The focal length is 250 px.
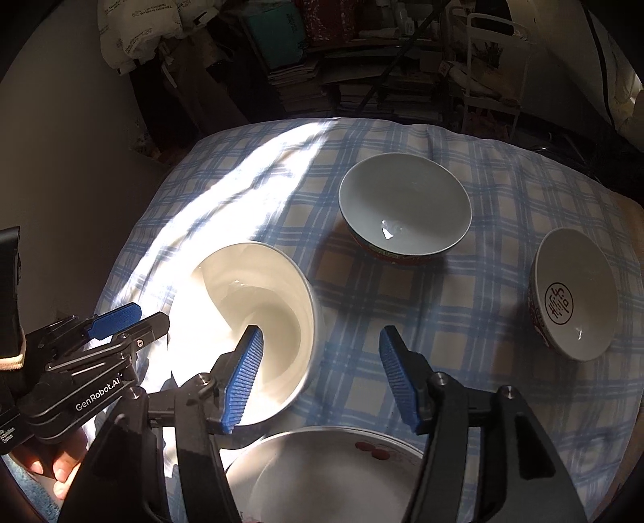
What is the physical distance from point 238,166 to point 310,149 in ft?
0.390

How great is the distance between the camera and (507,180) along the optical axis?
0.219 m

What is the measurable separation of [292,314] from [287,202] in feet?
0.437

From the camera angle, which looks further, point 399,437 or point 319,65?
point 319,65

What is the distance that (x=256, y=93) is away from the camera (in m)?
0.823

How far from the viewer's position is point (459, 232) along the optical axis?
175 mm

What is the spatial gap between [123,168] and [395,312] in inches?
49.61

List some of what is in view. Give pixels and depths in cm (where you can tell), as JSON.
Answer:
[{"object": "plaid cloth", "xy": [503, 181], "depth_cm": 22.0}, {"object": "red-patterned bowl", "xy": [404, 209], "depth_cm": 22.4}, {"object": "wall", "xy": [60, 181]}, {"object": "plain white bowl", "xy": [257, 322]}]

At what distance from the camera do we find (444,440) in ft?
0.152

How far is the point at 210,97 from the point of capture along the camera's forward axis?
0.755m

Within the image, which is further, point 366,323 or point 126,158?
point 126,158

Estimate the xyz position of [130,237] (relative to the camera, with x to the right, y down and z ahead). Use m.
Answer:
(-0.383, -0.058, 0.389)

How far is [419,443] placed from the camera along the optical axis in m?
0.148

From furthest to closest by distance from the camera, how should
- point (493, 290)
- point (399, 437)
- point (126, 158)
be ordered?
point (126, 158) > point (493, 290) > point (399, 437)

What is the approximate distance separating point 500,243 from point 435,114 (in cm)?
84.0

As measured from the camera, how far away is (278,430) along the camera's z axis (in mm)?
181

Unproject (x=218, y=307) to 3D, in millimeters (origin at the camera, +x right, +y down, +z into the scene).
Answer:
(-94, 38, 212)

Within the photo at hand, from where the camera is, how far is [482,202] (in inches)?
8.55
